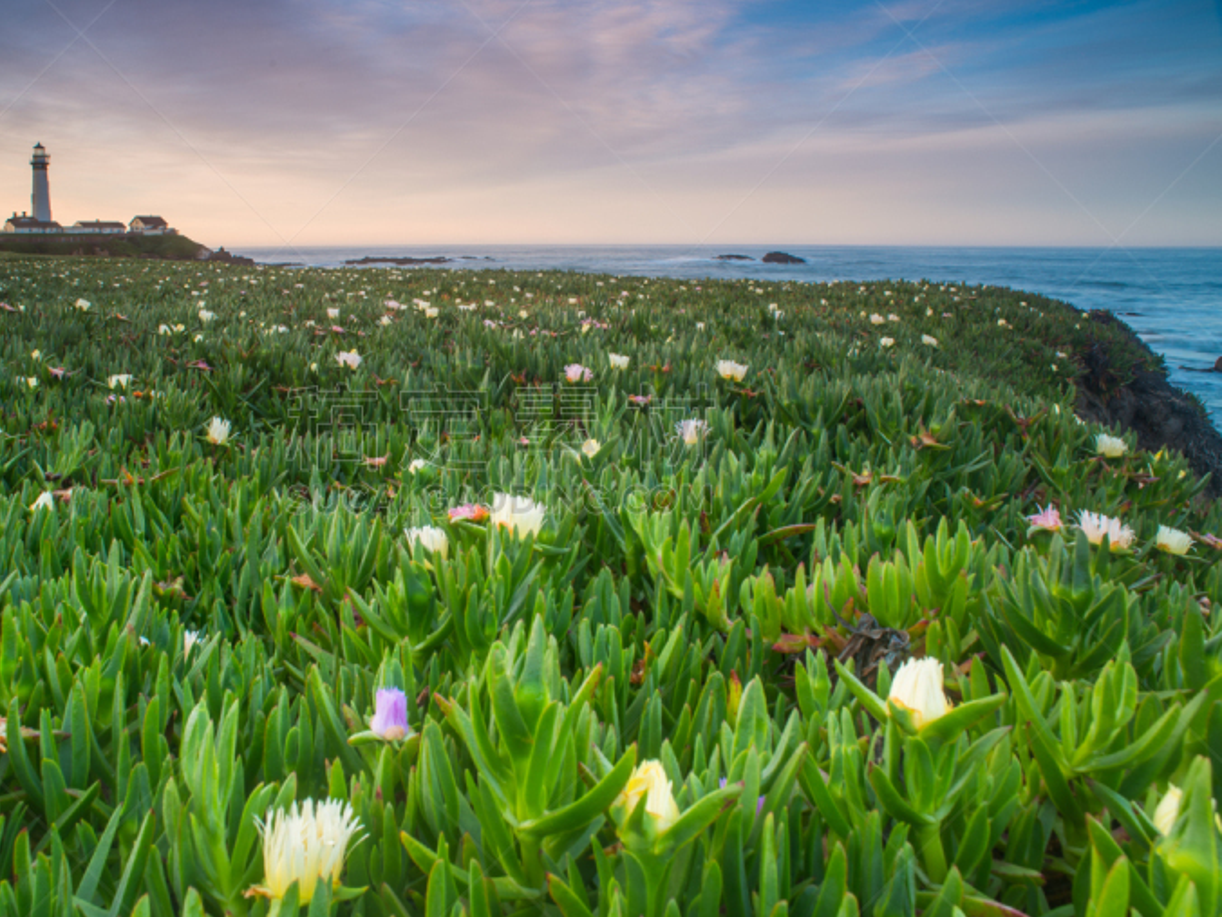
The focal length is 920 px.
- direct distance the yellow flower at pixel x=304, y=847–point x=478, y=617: 6.8 inches
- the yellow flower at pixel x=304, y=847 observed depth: 22.0 inches
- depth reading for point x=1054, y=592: 23.2 inches
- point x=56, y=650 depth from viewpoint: 23.2 inches
